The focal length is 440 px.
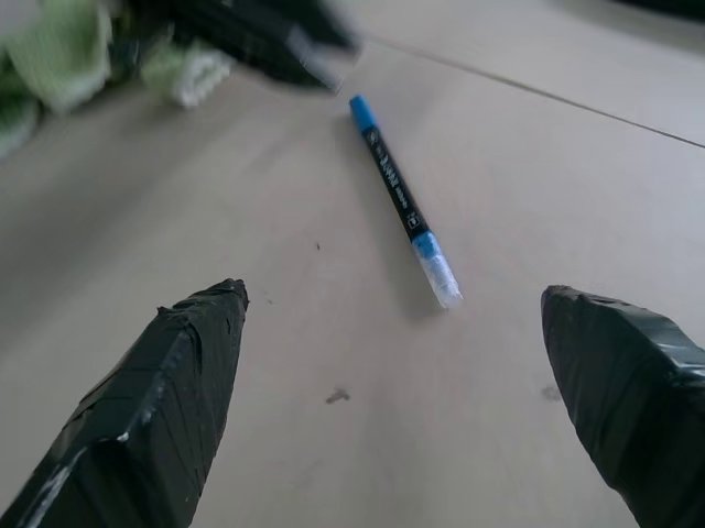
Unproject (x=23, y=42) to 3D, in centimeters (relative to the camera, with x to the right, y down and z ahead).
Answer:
(-19.8, -13.6, 26.4)

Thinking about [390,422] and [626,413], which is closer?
[626,413]

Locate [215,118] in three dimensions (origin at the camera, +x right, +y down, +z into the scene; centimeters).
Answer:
(-8.0, -8.9, 26.4)

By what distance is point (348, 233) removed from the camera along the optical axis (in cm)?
20.0

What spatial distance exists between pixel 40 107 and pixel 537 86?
31.3cm

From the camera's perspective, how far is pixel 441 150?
0.740 ft

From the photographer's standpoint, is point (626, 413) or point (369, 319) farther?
point (369, 319)

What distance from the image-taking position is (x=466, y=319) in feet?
0.552

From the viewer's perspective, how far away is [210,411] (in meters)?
0.077

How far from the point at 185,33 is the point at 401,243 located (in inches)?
5.30

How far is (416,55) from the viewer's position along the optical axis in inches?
11.00

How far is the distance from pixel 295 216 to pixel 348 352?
7.6 cm

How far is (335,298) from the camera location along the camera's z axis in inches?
7.12

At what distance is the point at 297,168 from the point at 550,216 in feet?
0.412

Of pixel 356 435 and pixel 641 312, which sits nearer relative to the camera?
pixel 641 312

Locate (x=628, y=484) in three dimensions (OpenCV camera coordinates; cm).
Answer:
(4.6, 3.6, 6.9)

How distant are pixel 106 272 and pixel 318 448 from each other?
132mm

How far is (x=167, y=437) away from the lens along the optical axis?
0.061 meters

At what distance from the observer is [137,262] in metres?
0.204

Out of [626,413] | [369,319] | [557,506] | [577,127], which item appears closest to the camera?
[626,413]

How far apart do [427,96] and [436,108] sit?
0.013m

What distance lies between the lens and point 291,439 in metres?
0.147

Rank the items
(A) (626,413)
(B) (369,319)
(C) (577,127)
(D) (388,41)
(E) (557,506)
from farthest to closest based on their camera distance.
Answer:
(D) (388,41) > (C) (577,127) > (B) (369,319) > (E) (557,506) > (A) (626,413)
